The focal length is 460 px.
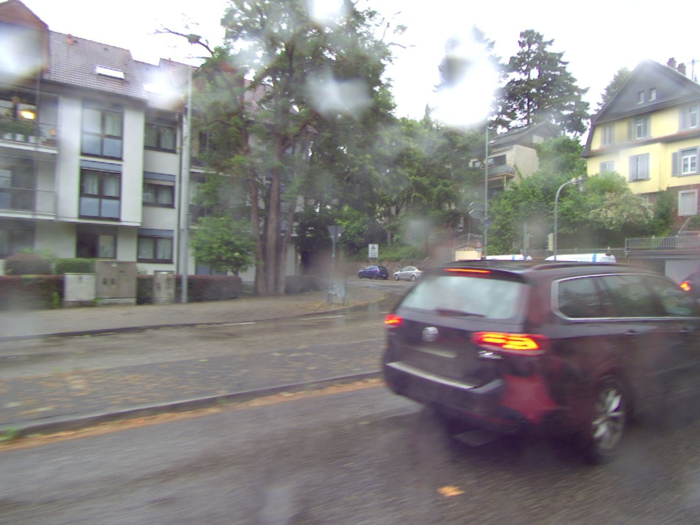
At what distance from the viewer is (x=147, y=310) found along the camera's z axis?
461 inches

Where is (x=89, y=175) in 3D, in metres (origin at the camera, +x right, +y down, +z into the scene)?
(-11.75, -3.74, 20.40)

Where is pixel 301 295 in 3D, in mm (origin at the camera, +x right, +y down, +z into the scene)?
(-1828, 1185, 17179)

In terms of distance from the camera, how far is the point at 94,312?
36.8ft

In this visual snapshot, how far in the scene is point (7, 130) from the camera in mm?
18113

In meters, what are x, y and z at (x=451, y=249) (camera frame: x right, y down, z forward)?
(10.01, -1.20, 46.35)

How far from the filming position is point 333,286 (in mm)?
17135

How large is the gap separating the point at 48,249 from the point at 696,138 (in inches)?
1716

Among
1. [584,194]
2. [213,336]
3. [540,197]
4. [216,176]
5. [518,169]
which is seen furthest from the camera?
[518,169]

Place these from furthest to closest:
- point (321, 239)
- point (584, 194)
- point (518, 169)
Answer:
point (518, 169)
point (584, 194)
point (321, 239)

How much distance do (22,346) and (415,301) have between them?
43.4 ft

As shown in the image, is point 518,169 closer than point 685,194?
No

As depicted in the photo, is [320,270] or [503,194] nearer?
[320,270]

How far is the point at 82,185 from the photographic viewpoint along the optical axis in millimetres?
20283

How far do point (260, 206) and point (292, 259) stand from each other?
24.1 ft

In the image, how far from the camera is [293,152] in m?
18.0

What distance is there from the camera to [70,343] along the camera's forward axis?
43.0 ft

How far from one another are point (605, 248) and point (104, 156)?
33399 mm

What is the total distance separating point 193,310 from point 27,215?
41.9 feet

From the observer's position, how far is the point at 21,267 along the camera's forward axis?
14.0 meters

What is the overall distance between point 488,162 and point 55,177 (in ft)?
138

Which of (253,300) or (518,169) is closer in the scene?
(253,300)

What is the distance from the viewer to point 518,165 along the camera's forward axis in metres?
50.2
